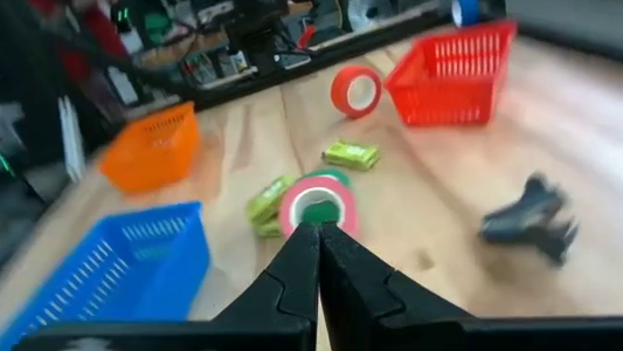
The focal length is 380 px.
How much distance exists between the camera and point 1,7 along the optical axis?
1.947ft

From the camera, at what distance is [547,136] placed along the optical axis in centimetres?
36.9

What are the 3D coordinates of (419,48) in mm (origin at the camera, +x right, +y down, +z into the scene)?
(140, -166, 509)

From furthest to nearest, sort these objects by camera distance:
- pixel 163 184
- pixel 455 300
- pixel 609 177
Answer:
pixel 163 184 > pixel 609 177 > pixel 455 300

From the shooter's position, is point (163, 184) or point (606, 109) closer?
point (606, 109)

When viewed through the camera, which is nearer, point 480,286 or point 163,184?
point 480,286

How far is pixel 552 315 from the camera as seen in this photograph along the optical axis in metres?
0.225

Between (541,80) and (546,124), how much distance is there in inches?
4.16

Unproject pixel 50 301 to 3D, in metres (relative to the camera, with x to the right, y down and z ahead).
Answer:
(-0.208, 0.101, 0.288)

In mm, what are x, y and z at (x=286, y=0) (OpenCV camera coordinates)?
(-35, -242, 529)

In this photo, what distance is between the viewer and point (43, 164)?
2.485 ft

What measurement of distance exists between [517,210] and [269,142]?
0.333m

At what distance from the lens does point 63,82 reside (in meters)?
0.668

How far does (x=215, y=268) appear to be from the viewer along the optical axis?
13.38 inches

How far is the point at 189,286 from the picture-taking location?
30.3cm

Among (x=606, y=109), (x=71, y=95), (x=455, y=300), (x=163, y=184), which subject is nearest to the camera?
(x=455, y=300)

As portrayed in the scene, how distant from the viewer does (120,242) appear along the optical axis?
361 millimetres

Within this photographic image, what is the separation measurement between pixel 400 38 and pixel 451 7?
3.84 inches

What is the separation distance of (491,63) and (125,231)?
469mm

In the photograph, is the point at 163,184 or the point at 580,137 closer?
the point at 580,137

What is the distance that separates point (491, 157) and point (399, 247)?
0.140 meters

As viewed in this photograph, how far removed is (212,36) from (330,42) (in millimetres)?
324

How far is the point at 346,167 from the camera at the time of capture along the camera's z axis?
0.418 meters
